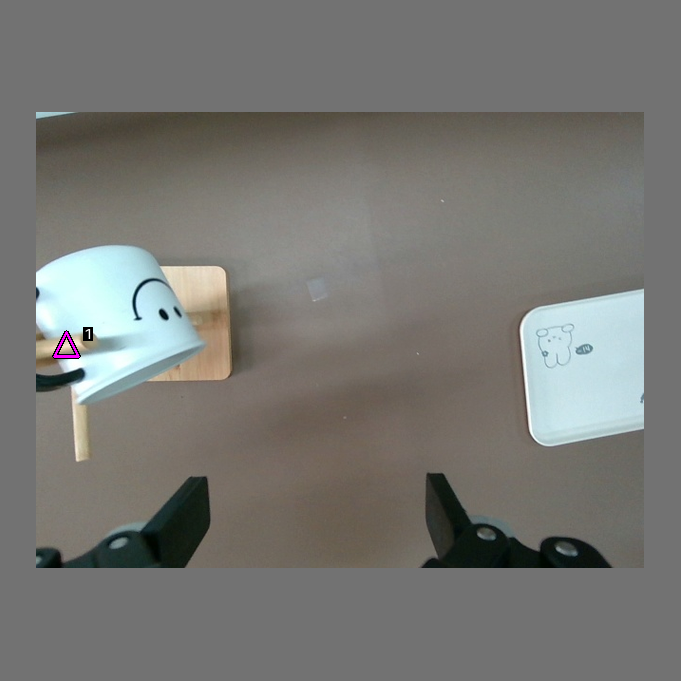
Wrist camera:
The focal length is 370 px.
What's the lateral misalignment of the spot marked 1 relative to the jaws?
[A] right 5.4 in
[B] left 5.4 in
[B]
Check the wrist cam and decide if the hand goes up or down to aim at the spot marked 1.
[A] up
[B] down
[A]
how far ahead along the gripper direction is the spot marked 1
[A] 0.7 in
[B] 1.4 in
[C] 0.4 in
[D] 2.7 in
[B]
